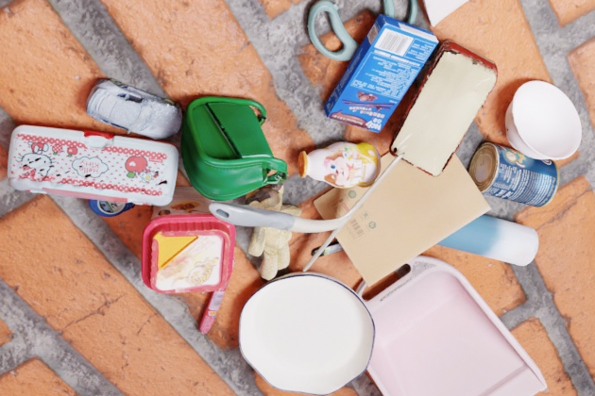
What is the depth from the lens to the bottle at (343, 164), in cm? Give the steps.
Edge pixels: (298, 164), (378, 164)
True span across the view ~ 10.9 cm
Span in pixels = 378 - 298 = 80 px
Focal length ~ 870 px
Depth = focal length * true span / span in pixels = 870 * 10.9 / 80 = 118.5 cm
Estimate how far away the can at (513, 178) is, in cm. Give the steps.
Edge pixels: (469, 162), (556, 188)
True span across the view ~ 13.2 cm
Span in pixels = sqrt((556 - 469)**2 + (188 - 162)**2) = 91 px
Depth = focal length * true span / span in pixels = 870 * 13.2 / 91 = 126.2 cm
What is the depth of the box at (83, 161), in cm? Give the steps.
Edge pixels: (8, 154), (178, 174)
True span across the view ~ 21.1 cm
Span in pixels = sqrt((178 - 8)**2 + (174 - 154)**2) = 171 px
Depth = focal length * true span / span in pixels = 870 * 21.1 / 171 = 107.4 cm
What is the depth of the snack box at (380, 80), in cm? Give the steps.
Edge pixels: (411, 25), (348, 124)
True span across the view ~ 15.3 cm
Span in pixels = sqrt((411 - 348)**2 + (124 - 25)**2) = 117 px
Depth = focal length * true span / span in pixels = 870 * 15.3 / 117 = 113.8 cm
